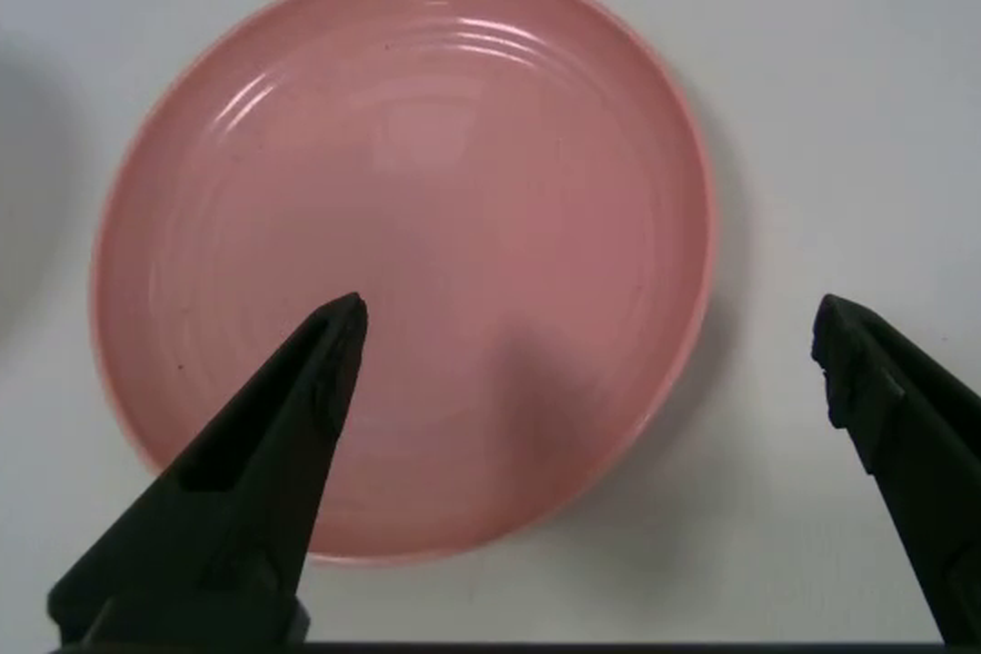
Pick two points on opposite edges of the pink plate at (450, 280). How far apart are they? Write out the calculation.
Physical size ~ 17.6 cm
Endpoints: (93, 280), (709, 280)
Size in the image = 709 - 93 = 616 px
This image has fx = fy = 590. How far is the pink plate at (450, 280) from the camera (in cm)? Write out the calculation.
Distance from the camera = focal length * physical size / size in the image = 590 * 17.6 / 616 = 16.9 cm
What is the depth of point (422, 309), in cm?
17.7
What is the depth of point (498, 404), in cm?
16.6
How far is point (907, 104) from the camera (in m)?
0.171
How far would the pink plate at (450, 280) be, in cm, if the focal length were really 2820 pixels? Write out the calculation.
Distance from the camera = focal length * physical size / size in the image = 2820 * 17.6 / 616 = 80.6 cm
